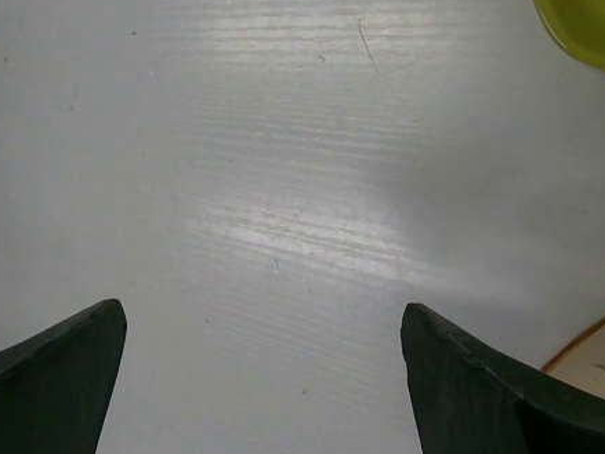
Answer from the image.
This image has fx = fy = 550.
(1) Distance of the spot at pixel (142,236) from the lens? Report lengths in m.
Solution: About 0.28 m
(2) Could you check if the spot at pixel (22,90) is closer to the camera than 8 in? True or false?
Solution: False
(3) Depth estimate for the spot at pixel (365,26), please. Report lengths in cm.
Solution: About 20 cm
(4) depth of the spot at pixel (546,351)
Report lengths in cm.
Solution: About 20 cm
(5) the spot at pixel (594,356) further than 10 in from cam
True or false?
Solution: False
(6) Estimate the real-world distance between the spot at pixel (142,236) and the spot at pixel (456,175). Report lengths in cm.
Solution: About 16 cm
